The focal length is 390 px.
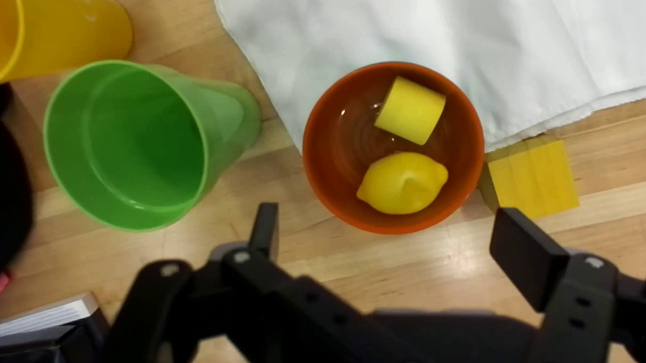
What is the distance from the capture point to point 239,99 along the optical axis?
277 mm

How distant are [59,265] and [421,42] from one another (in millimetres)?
409

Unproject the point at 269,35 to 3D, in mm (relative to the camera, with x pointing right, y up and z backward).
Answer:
(-41, 113, -302)

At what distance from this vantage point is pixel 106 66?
0.191 m

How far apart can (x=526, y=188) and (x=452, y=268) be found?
107 mm

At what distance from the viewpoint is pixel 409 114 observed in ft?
0.830

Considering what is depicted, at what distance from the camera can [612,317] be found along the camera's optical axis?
0.088 metres

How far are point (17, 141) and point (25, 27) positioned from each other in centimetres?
21.2

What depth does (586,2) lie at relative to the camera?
0.285 m

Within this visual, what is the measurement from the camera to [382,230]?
27.8cm

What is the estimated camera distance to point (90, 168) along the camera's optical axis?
22.2 centimetres

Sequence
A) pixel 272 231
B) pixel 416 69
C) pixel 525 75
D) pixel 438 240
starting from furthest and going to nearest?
1. pixel 438 240
2. pixel 525 75
3. pixel 416 69
4. pixel 272 231

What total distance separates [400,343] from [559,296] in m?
0.045

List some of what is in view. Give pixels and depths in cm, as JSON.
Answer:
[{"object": "wooden table", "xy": [272, 179], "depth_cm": 34.7}]

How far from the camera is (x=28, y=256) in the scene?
0.404m

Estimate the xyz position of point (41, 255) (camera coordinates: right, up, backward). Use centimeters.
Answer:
(-29.1, -7.7, -40.1)

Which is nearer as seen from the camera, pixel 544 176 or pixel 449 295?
pixel 544 176

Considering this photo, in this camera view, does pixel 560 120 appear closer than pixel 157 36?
Yes
